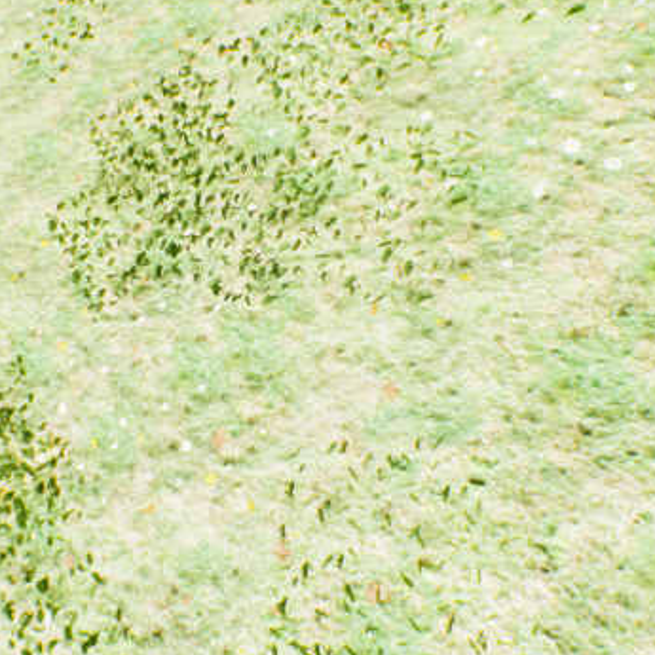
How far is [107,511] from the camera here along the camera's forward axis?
14.3 ft

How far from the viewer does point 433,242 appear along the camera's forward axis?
175 inches

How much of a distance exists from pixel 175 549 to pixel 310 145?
334 cm

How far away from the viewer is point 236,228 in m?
5.00

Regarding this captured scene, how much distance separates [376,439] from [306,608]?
1.11 m

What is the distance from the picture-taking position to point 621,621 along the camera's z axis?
337cm

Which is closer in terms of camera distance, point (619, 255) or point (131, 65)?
point (619, 255)

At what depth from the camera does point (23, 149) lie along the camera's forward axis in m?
6.34

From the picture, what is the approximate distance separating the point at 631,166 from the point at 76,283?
4391 mm

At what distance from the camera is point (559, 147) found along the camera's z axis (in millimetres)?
4437

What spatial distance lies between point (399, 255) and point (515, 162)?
1010mm

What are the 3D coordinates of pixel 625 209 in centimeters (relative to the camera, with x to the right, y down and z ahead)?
(180, -74, 415)

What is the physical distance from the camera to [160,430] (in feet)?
14.8

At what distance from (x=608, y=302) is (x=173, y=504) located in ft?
10.2

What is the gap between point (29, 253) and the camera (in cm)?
567

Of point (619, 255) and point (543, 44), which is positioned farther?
point (543, 44)

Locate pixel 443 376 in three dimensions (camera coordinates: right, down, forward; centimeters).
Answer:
(69, 31, 407)

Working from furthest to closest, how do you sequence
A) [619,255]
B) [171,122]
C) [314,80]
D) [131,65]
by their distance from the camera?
[131,65]
[171,122]
[314,80]
[619,255]

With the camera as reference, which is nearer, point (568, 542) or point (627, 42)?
point (568, 542)

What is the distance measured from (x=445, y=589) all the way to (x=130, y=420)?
252 cm

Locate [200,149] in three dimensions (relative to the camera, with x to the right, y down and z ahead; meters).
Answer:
(-1.20, -1.65, 5.45)

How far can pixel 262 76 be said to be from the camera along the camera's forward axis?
5.52m

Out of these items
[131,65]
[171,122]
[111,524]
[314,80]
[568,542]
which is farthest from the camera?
[131,65]
